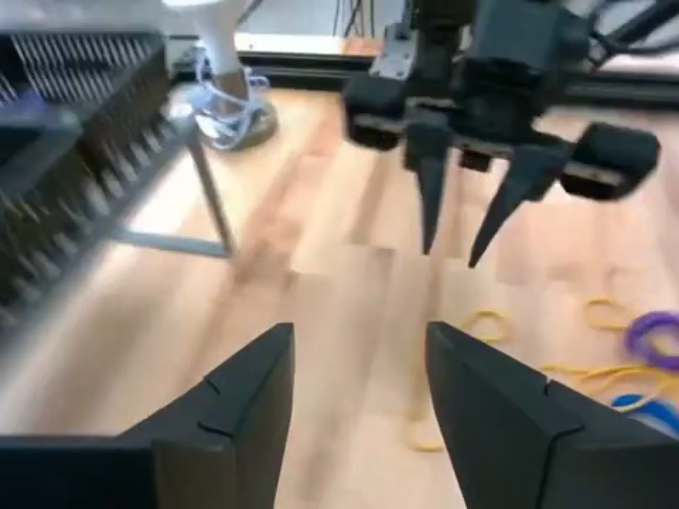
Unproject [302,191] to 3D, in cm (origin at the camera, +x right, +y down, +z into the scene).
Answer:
(-4.0, -6.6, 48.2)

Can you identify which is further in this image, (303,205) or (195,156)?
(303,205)

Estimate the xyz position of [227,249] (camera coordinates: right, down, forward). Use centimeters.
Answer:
(-10.3, -0.5, 41.5)

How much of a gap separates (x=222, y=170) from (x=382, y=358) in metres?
0.29

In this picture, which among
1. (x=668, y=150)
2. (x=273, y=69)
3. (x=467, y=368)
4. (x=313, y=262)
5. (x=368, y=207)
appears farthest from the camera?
(x=273, y=69)

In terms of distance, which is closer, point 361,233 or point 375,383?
point 375,383

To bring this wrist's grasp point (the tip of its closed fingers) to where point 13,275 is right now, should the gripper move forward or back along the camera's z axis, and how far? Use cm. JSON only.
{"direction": "forward", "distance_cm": 9.6}

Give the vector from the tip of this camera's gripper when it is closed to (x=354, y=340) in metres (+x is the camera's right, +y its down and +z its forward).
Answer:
(0.005, 0.045, 0.240)

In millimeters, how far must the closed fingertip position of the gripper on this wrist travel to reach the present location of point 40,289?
185

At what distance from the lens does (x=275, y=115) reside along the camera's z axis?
0.56 meters

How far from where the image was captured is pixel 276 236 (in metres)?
0.43

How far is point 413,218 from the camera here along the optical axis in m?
0.45

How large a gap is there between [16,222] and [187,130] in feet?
0.48

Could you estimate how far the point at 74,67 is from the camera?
329 mm

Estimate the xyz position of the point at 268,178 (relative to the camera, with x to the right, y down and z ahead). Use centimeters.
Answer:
(-7.9, -8.3, 50.0)

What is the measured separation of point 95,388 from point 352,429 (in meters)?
0.19

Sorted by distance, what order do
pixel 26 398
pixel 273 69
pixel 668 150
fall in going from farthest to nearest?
1. pixel 273 69
2. pixel 668 150
3. pixel 26 398

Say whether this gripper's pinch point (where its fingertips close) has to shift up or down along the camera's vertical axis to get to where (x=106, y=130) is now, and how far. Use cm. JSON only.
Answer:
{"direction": "up", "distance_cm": 9.1}

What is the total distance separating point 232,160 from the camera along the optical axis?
0.53 m

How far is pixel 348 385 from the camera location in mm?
323

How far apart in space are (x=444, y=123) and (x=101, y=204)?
20.9 cm

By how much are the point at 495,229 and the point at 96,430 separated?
0.29 m

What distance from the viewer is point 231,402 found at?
6.6cm

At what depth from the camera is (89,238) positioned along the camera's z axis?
0.24 meters

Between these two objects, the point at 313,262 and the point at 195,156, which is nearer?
the point at 195,156

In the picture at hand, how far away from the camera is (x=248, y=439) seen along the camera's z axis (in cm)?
6.1

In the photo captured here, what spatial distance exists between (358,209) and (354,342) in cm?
15.6
